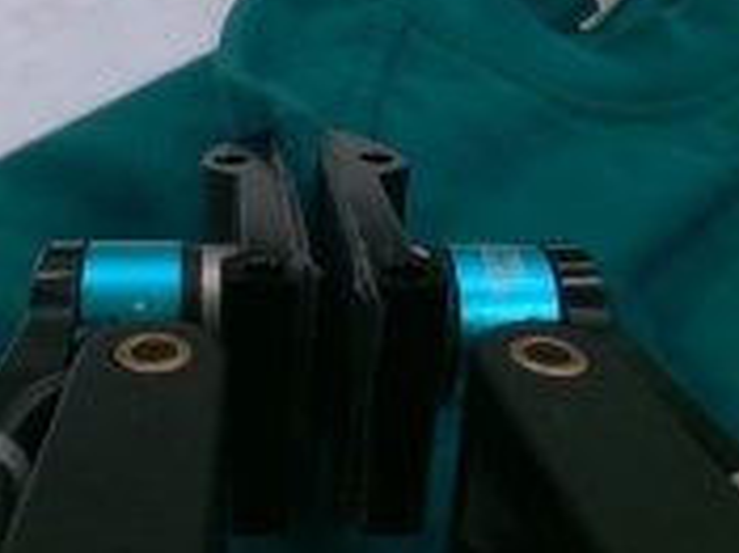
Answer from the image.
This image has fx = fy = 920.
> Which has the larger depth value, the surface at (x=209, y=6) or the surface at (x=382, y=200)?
surface at (x=209, y=6)
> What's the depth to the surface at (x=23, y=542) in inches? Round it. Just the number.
2
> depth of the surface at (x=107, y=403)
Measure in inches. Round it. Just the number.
3
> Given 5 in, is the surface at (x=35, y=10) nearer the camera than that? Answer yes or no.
no
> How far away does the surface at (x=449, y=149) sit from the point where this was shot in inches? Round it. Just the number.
7
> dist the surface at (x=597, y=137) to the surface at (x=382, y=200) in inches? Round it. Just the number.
4
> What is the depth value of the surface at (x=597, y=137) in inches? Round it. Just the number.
7
